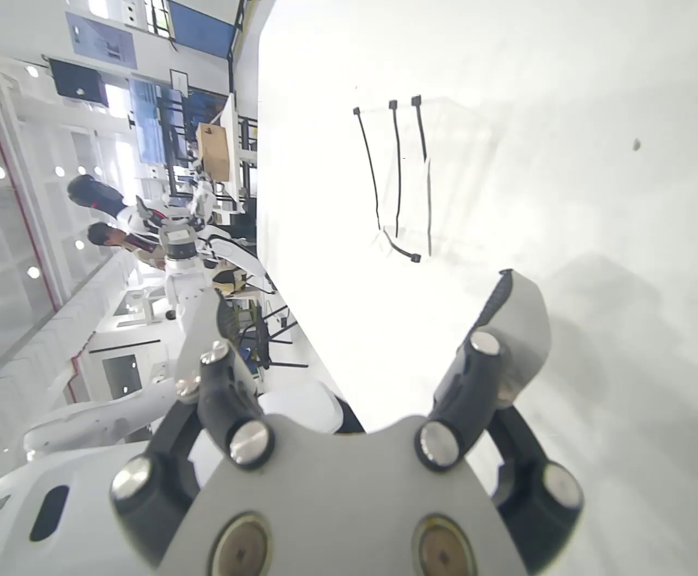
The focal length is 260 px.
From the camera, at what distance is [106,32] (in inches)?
140.59

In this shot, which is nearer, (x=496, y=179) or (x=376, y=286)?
(x=496, y=179)

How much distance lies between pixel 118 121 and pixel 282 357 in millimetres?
5144

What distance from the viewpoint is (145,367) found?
4.566 meters

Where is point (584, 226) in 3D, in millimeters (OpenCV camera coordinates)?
(104, -22, 110)

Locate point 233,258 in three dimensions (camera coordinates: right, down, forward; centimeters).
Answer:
(-96.6, -13.8, 196.9)

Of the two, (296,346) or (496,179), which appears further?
(296,346)

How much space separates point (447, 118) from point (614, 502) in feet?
0.727

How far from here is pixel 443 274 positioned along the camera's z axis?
0.178 meters

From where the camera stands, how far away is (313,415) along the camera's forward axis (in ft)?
1.898

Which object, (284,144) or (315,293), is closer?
(315,293)

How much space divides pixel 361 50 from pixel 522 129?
204 millimetres

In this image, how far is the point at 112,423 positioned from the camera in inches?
22.01

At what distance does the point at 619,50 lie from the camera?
0.098 m

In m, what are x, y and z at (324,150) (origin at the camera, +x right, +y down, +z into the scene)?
(-0.039, -0.172, 0.335)

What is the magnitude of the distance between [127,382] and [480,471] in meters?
6.398

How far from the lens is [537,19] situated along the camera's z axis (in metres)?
0.121

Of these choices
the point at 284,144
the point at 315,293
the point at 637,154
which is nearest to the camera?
the point at 637,154

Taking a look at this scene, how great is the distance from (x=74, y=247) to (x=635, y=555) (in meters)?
6.974

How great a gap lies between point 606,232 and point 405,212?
0.126 metres

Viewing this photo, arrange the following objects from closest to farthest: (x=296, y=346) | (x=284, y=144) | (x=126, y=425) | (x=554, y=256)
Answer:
1. (x=554, y=256)
2. (x=284, y=144)
3. (x=126, y=425)
4. (x=296, y=346)

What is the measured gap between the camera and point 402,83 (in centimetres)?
20.1

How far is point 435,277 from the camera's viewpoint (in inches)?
7.25
